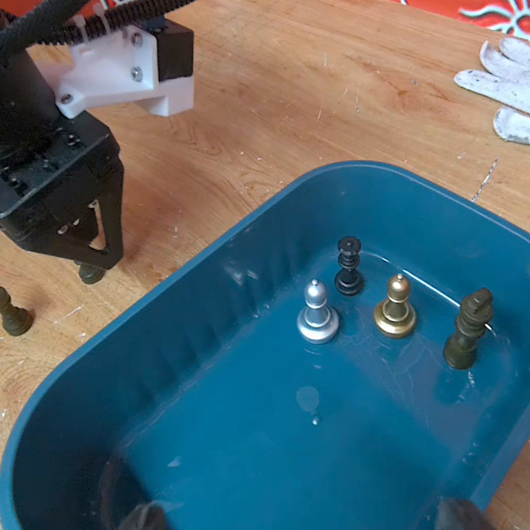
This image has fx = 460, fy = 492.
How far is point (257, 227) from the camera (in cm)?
26.8
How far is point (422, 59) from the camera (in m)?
0.486
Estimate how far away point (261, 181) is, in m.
0.385
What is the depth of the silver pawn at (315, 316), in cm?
28.2
